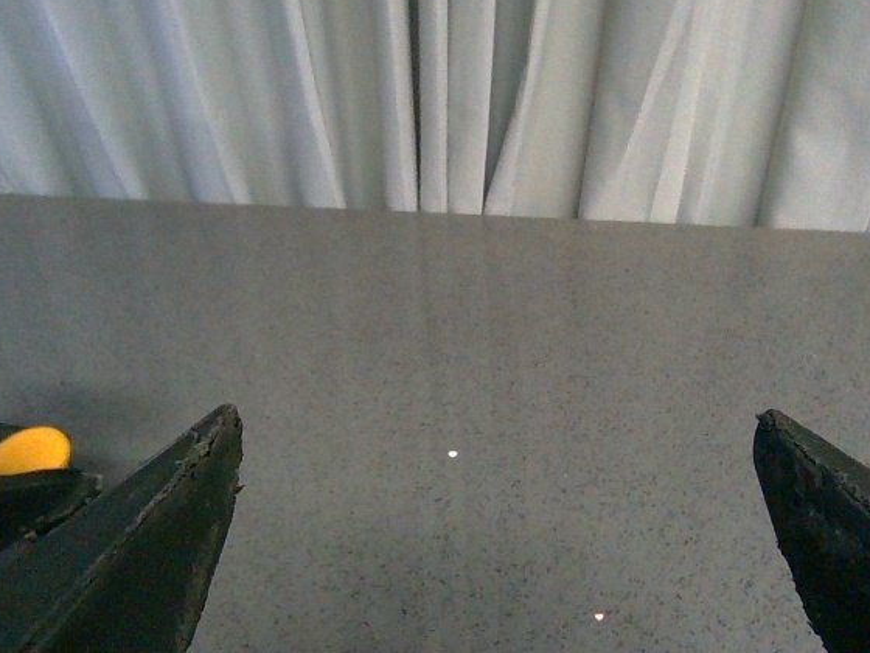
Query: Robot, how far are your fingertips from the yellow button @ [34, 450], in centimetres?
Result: 31 centimetres
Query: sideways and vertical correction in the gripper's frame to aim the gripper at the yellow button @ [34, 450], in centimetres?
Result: 22 centimetres left and 16 centimetres down
